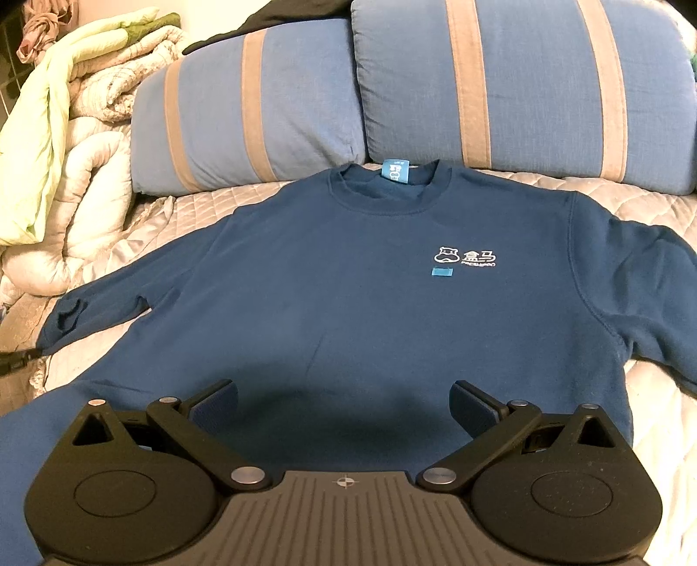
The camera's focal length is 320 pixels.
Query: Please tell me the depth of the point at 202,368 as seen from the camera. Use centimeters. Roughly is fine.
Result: Depth: 27 centimeters.
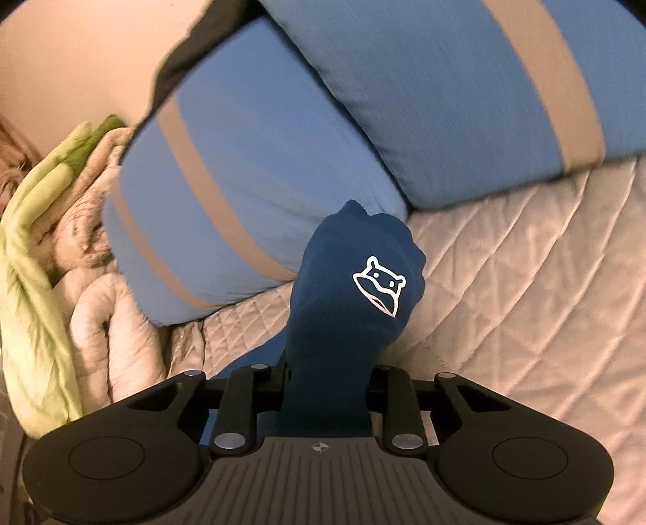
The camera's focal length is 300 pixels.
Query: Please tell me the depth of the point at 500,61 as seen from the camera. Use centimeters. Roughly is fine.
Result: Depth: 15 centimeters.
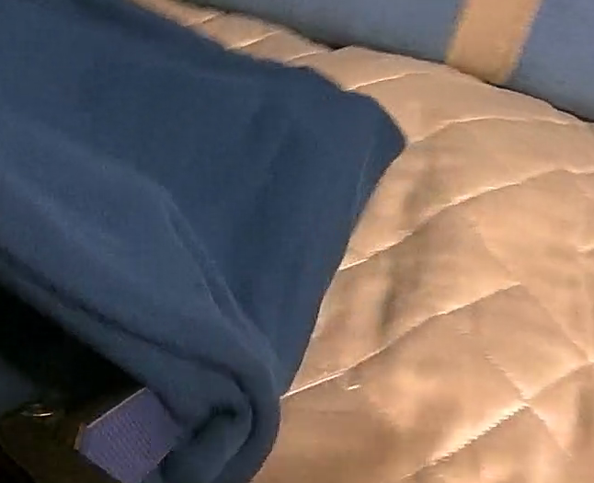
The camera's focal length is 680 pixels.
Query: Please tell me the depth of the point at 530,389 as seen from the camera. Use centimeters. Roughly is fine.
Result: Depth: 23 centimeters.
